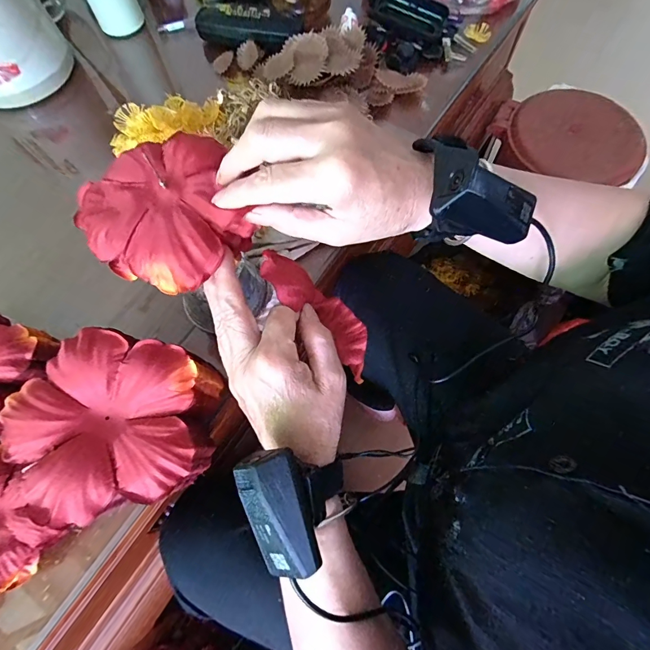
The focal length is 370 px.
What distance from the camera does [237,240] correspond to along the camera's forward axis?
0.274 metres

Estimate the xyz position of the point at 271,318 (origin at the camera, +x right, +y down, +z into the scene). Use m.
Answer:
(-0.037, -0.004, 0.257)

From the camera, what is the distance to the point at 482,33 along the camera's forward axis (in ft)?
1.760

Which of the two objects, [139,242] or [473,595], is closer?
[473,595]

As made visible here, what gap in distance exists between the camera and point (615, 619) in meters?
0.143

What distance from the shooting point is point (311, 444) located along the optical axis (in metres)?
0.243

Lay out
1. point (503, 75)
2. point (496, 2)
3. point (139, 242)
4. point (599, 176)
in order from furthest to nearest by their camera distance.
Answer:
point (503, 75), point (599, 176), point (496, 2), point (139, 242)

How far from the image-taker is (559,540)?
16.8 cm

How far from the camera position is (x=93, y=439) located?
272 mm

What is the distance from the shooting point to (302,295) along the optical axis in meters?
0.275

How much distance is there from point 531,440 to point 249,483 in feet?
0.530

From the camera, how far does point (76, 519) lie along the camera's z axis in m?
0.255

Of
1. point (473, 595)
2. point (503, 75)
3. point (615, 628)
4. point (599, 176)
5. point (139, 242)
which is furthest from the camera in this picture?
point (503, 75)

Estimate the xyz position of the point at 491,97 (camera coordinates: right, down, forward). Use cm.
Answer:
(34.8, -47.6, 78.4)

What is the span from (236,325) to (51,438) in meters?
0.155

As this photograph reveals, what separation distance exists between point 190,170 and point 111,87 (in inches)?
23.89

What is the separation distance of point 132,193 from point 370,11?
48.3 centimetres

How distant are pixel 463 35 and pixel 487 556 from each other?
646 mm

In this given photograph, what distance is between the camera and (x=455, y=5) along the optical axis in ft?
1.760

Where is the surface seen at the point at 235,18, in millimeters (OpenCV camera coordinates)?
(-124, -426, 520)

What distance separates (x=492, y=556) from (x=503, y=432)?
0.241 ft

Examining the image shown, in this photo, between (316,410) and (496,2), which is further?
(496,2)
